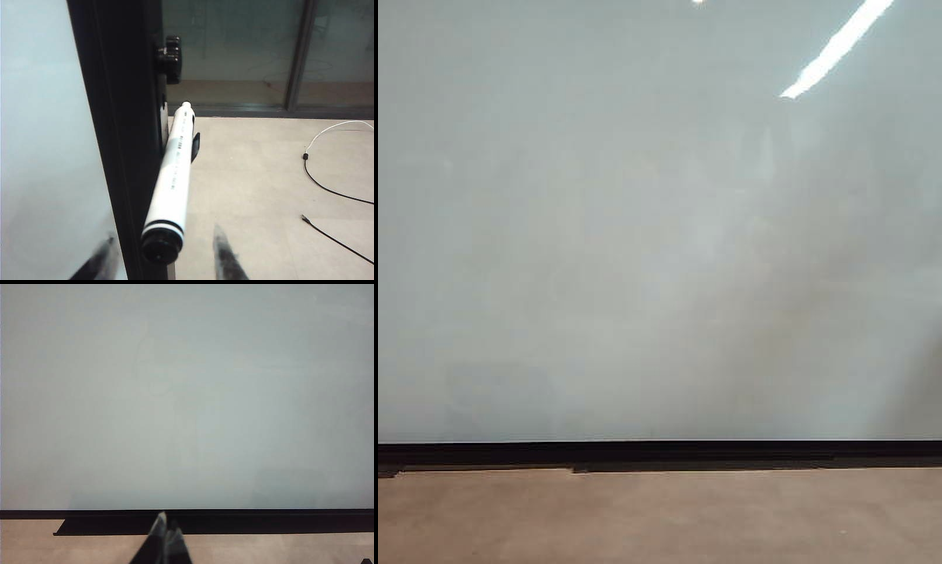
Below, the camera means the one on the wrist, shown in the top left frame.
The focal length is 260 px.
- how much to nudge the hand left or right for the pen at column 174, row 177
Answer in a sentence.
- Centering the tool tip on the pen at column 174, row 177 calls for a sideways translation of 1 millimetre right.
- 100 millimetres forward along the gripper axis — would that still leave it short of the black knob at column 169, row 58?
- no
- How deep is the pen at column 174, row 177 relative to the fingertips, in the gripper's pointing direction? Answer in a sentence.
- Projected onto the approach axis, the distance from the fingertips to the pen at column 174, row 177 comes to 31 millimetres.
